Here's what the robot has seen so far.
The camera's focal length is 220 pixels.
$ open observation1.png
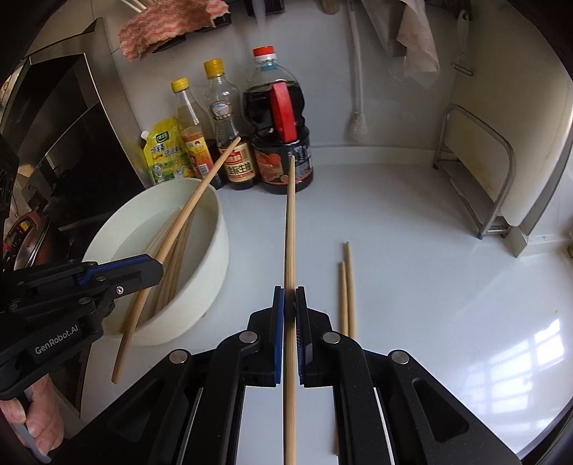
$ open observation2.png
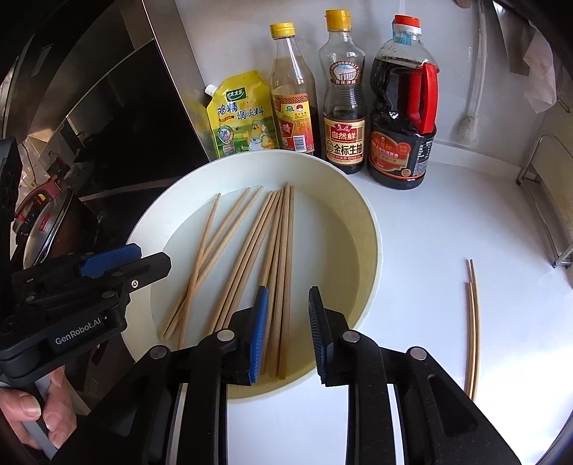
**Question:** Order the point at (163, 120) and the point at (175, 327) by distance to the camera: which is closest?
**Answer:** point at (175, 327)

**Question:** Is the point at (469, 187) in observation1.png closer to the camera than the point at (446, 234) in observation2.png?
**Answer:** no

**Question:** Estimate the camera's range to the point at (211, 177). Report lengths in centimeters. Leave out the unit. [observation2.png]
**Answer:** 29.4

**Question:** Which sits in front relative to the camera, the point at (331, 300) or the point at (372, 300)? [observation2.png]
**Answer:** point at (372, 300)

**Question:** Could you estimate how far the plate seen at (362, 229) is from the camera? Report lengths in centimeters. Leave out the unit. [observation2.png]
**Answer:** 21.2

